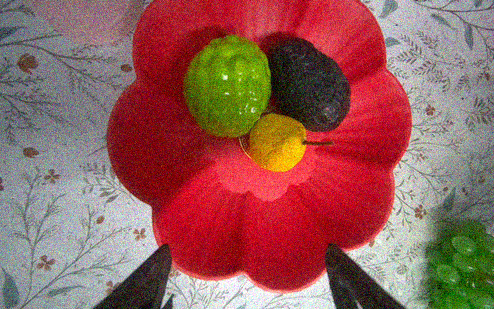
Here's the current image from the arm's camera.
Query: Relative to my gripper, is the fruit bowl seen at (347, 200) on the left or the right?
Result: Right.
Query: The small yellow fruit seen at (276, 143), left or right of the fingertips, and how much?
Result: Right by 26 mm.
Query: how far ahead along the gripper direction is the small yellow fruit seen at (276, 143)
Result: 67 mm.
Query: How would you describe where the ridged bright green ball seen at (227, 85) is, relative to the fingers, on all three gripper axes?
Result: Left by 11 mm, up by 75 mm, forward by 58 mm.
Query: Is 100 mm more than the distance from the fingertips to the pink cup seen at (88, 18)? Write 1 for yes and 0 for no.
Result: 0
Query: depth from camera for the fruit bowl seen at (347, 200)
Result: 181 mm.
